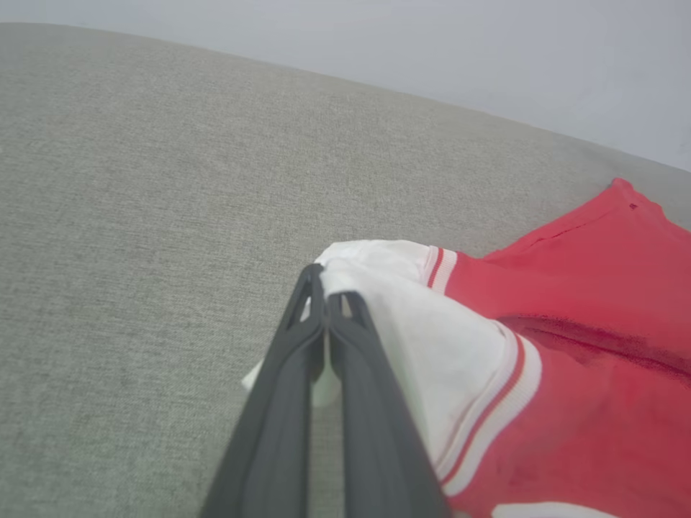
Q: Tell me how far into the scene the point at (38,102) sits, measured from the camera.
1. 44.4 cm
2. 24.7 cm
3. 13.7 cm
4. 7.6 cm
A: 2
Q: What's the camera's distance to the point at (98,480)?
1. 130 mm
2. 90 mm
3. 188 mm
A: 1
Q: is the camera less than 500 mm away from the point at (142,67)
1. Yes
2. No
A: 1
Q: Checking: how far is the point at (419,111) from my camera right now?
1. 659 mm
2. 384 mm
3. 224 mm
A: 2
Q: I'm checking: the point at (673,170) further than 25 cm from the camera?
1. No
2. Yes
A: 2
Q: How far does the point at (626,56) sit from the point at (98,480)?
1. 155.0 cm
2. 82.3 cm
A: 2
